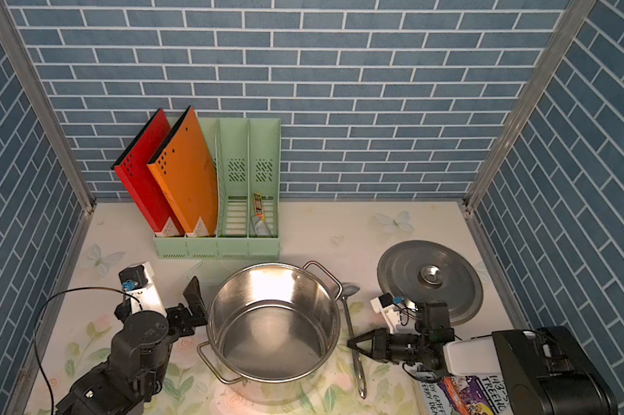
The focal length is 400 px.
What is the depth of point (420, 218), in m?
1.211
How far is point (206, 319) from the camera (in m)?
0.659
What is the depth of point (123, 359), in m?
0.499
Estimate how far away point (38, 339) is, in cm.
99.2
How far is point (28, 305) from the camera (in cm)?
96.3
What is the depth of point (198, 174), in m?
1.070
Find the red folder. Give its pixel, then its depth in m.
(132, 165), 0.906 m
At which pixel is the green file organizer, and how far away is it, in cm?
(248, 155), 112.5 cm
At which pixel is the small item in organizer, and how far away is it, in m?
(261, 226), 1.147 m
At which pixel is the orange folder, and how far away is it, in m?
(184, 168), 0.909 m
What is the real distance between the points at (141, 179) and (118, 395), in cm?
50.9
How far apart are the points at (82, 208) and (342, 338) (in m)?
0.872
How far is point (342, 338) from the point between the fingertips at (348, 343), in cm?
3.0
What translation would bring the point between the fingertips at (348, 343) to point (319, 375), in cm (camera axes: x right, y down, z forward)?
-7.4, 5.4, -5.9
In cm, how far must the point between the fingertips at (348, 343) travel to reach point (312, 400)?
15.1
